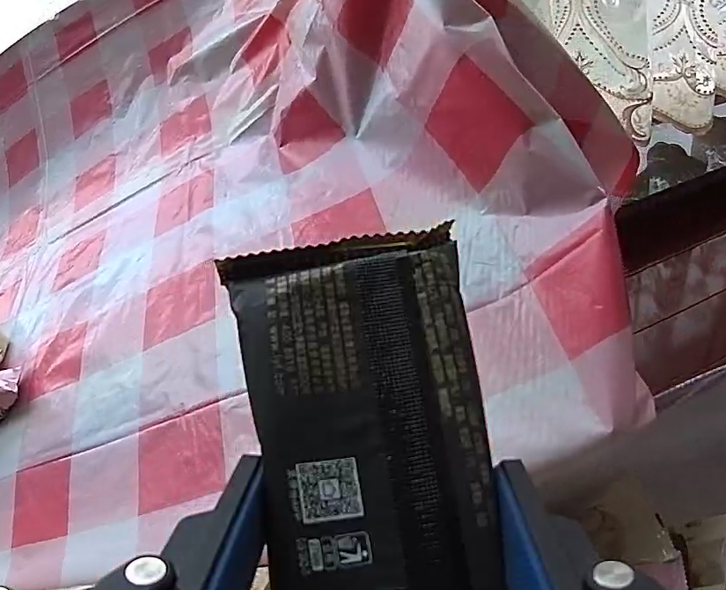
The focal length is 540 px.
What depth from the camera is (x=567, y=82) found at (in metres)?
0.351

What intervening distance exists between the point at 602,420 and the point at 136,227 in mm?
370

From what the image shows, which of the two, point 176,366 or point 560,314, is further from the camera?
point 176,366

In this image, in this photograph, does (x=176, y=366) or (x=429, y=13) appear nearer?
(x=429, y=13)

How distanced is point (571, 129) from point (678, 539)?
0.970 feet

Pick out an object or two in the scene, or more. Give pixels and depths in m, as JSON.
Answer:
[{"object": "long black snack packet", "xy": [376, 485], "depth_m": 0.107}]

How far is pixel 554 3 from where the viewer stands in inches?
31.37

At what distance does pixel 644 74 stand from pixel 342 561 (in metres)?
1.027

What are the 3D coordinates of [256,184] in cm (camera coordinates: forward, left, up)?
(38.8, 7.8, 8.2)

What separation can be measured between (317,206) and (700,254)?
0.970 meters

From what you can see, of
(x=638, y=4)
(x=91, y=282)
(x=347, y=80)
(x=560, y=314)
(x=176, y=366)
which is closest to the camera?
(x=560, y=314)

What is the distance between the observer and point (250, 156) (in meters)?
0.415

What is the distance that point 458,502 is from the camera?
0.344 feet

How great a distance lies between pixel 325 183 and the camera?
0.359 metres

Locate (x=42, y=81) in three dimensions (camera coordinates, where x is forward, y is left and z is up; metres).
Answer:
(0.540, 0.390, 0.266)

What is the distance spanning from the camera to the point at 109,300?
0.367 metres

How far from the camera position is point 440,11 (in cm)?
26.9

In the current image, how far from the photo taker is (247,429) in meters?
0.258
